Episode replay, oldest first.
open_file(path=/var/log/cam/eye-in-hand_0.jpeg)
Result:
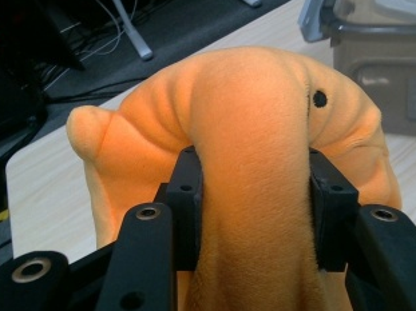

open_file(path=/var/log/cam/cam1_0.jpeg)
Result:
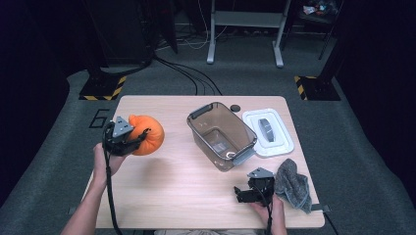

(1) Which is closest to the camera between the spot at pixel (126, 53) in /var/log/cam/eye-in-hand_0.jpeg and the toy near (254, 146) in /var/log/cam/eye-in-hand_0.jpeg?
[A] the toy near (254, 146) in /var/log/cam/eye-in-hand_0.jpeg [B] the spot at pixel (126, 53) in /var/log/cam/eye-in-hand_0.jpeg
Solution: [A] the toy near (254, 146) in /var/log/cam/eye-in-hand_0.jpeg
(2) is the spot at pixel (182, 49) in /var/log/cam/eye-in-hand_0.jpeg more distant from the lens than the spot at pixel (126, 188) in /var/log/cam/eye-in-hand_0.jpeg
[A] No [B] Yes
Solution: [B] Yes
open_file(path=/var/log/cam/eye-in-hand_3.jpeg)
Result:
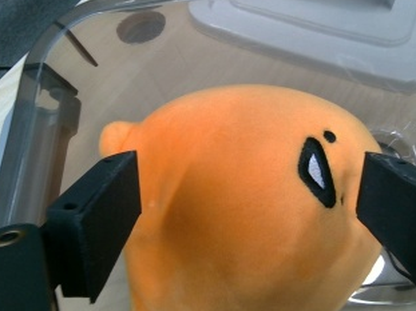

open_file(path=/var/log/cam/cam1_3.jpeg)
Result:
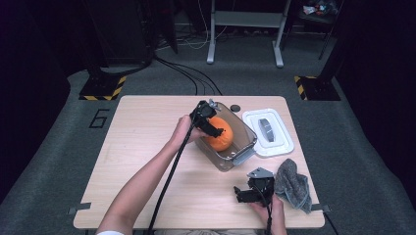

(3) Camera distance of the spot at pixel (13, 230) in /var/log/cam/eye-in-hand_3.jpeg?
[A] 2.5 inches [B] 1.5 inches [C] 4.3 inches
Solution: [A] 2.5 inches
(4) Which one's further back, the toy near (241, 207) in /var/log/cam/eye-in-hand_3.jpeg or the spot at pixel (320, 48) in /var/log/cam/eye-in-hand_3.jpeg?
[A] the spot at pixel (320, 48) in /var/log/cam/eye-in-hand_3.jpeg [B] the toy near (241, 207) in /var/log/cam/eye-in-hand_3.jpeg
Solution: [A] the spot at pixel (320, 48) in /var/log/cam/eye-in-hand_3.jpeg
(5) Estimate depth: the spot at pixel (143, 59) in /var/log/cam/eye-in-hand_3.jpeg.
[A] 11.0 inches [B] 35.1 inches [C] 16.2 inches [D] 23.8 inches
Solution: [A] 11.0 inches
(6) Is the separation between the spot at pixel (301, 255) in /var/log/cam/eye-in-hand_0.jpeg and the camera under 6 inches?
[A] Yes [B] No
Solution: [A] Yes
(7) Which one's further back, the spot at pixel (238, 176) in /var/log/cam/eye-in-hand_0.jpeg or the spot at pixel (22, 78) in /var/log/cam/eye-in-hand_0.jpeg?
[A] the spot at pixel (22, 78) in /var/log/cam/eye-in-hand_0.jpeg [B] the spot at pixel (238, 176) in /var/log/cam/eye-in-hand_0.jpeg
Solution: [A] the spot at pixel (22, 78) in /var/log/cam/eye-in-hand_0.jpeg
